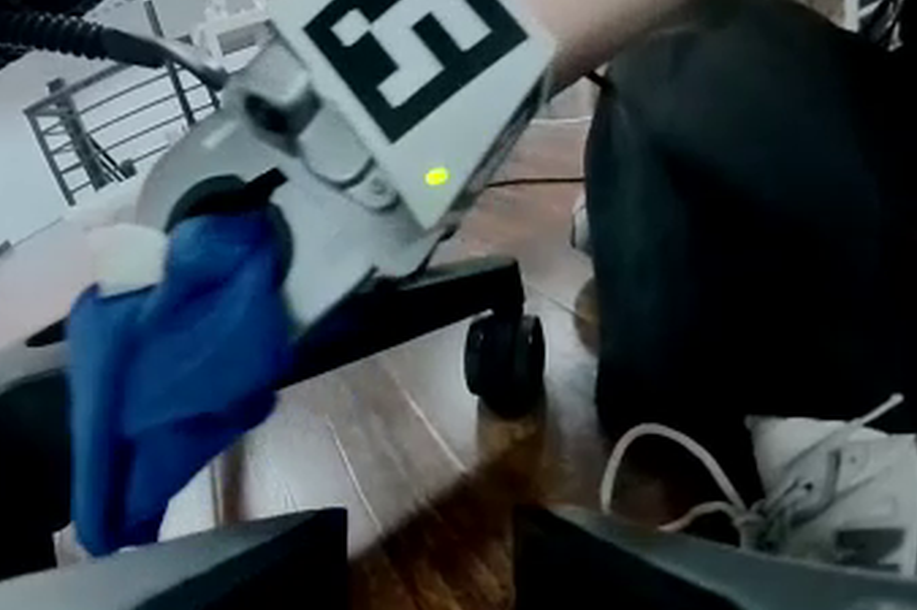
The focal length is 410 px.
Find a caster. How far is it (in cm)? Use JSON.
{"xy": [508, 356], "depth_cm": 23.7}
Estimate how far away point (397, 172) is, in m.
0.116
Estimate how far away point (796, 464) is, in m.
0.129
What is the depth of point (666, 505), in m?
0.195
